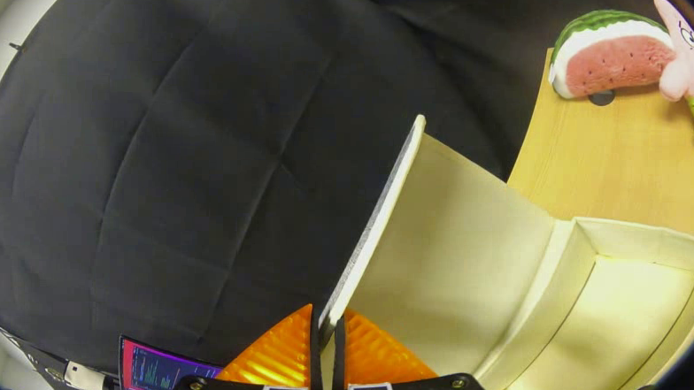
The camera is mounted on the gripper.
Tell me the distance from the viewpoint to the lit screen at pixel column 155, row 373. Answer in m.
About 0.529m.

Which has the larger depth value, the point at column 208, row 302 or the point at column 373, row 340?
The point at column 208, row 302.

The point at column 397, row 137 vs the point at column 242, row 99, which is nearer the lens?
The point at column 242, row 99.

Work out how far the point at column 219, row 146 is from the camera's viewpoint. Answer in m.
About 0.628m.

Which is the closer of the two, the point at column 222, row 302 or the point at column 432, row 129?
The point at column 222, row 302.

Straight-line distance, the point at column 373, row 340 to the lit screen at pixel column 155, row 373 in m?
About 0.864m.

